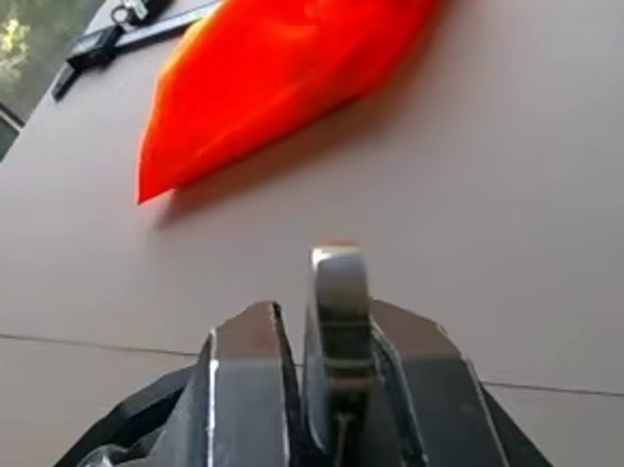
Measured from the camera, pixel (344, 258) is 0.072 meters away.
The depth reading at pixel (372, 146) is 0.396 meters.
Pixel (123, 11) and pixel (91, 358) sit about 0.384 meters from each other.
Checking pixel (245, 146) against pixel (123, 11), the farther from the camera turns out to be pixel (123, 11).
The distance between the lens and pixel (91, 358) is 0.431 meters.
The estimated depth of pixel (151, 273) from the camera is 0.450 meters.
